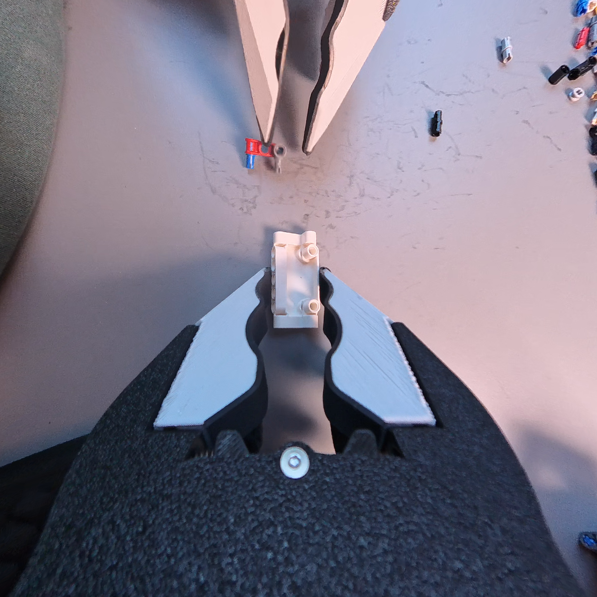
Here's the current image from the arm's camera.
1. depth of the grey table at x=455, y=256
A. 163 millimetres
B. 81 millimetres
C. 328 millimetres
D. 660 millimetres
A.
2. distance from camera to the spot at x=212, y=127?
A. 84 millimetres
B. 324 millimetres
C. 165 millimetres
C.
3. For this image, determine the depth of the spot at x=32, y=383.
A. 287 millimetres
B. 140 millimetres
B.
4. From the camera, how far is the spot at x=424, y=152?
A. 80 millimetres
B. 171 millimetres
B.
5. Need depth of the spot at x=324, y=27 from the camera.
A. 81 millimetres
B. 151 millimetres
B.
